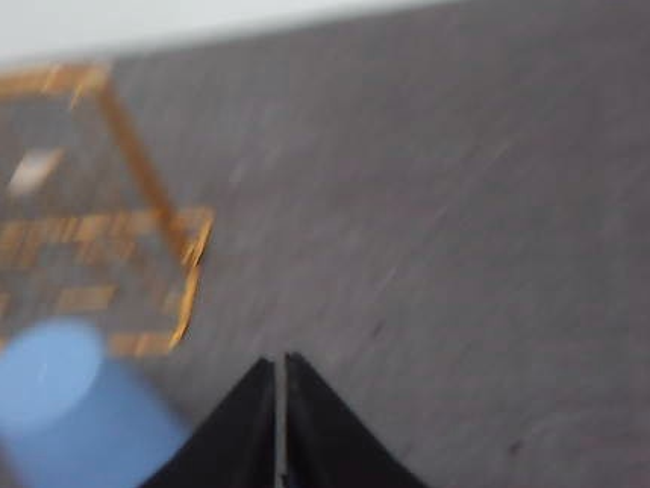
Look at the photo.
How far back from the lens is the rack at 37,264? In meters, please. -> roughly 0.522 m
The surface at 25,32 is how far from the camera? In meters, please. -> roughly 0.794 m
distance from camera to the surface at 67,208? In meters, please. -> roughly 0.570 m
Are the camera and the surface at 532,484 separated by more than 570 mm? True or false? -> false
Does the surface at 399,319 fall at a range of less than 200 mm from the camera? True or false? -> false
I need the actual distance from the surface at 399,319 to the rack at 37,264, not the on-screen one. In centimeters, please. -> roughly 28.8 cm
